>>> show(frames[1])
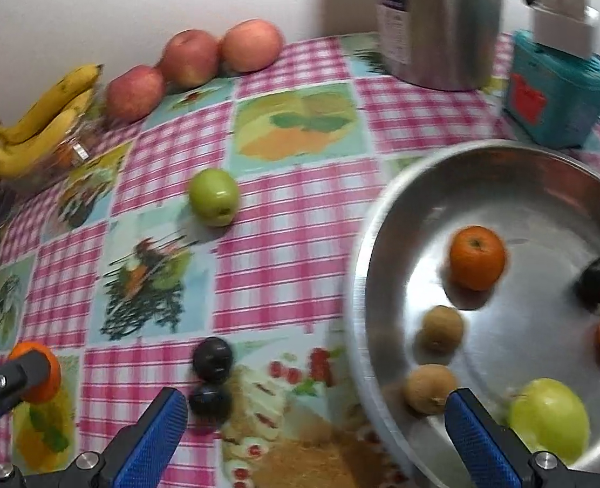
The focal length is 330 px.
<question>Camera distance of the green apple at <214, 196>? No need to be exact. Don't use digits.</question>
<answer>twenty-two centimetres</answer>
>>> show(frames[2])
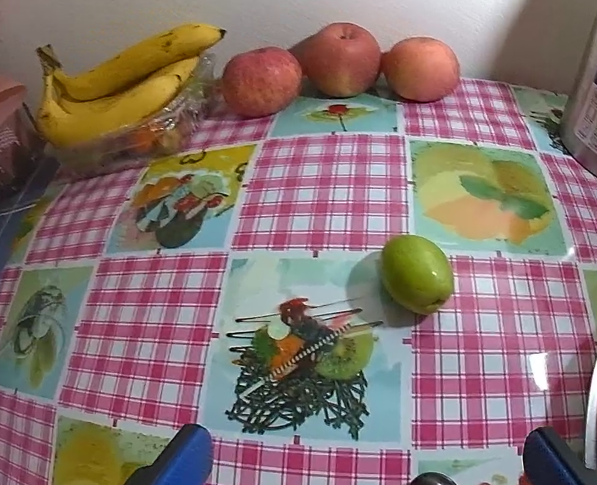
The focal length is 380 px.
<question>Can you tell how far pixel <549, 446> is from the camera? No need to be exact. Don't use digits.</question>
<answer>seven centimetres</answer>
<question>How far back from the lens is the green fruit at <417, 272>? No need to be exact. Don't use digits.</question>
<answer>nineteen centimetres</answer>
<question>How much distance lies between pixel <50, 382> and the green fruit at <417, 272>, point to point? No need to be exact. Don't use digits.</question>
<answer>twenty-eight centimetres</answer>
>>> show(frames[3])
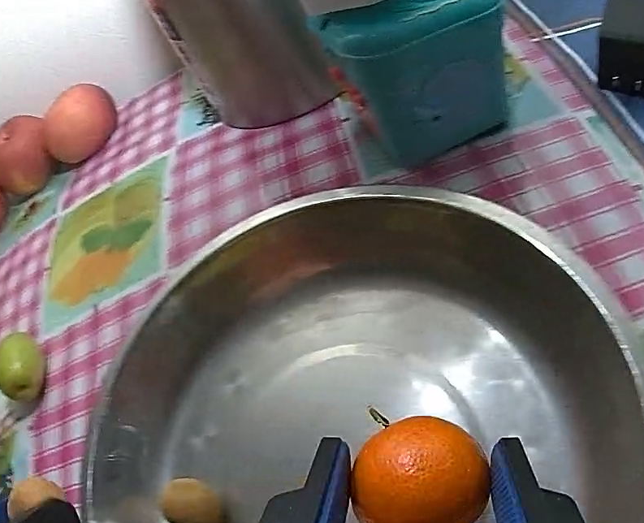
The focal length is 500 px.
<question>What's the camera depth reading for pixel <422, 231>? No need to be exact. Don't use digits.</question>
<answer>twenty centimetres</answer>
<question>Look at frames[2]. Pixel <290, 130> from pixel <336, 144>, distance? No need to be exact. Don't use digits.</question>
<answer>five centimetres</answer>
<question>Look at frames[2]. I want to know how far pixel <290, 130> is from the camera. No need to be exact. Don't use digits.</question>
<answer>thirty-four centimetres</answer>
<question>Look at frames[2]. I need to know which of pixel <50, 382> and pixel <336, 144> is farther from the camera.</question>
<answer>pixel <336, 144></answer>
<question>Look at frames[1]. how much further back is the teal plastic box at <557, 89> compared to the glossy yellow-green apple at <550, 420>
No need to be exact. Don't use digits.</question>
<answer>seven centimetres</answer>
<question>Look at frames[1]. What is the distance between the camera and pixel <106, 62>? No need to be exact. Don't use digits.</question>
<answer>thirty-seven centimetres</answer>
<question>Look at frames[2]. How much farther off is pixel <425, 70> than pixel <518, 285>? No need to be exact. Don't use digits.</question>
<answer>ten centimetres</answer>
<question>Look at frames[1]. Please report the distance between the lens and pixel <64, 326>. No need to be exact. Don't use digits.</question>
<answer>twenty-three centimetres</answer>
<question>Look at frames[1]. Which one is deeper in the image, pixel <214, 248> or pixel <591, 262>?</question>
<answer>pixel <214, 248></answer>
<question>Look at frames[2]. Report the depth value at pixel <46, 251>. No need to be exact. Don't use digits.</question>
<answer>thirty-two centimetres</answer>
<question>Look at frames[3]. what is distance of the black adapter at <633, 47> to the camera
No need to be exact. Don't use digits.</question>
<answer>twenty-one centimetres</answer>
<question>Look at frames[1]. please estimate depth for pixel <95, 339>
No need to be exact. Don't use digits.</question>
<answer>twenty-two centimetres</answer>
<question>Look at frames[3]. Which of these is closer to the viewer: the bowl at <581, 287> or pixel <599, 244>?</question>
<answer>the bowl at <581, 287></answer>
